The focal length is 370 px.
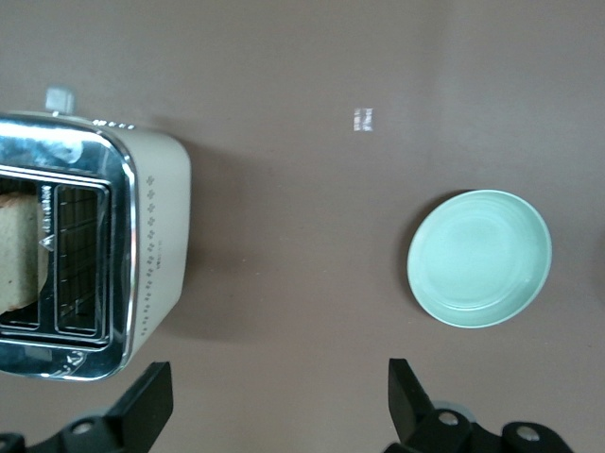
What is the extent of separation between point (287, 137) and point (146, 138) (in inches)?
7.03

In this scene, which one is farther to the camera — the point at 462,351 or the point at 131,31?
the point at 462,351

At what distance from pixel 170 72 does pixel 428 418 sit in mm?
483

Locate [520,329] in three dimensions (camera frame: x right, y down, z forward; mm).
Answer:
(325, 150, 549)

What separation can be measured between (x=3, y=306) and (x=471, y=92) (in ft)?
1.84

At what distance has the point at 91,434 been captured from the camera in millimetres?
100

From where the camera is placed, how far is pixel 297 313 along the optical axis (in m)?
0.54

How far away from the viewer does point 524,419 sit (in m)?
0.58

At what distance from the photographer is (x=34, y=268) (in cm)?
33.8

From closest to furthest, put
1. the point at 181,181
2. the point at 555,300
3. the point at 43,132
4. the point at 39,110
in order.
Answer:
the point at 43,132, the point at 181,181, the point at 39,110, the point at 555,300

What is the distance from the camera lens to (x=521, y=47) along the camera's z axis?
46.4 cm

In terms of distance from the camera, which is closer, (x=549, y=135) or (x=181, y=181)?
(x=181, y=181)

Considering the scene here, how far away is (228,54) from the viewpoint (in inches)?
18.04

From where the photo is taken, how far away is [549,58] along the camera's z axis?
468 millimetres

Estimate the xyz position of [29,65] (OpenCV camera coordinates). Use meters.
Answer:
(-0.345, -0.207, 0.455)

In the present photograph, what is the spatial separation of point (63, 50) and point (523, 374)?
0.79 meters

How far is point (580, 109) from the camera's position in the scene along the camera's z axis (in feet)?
1.58
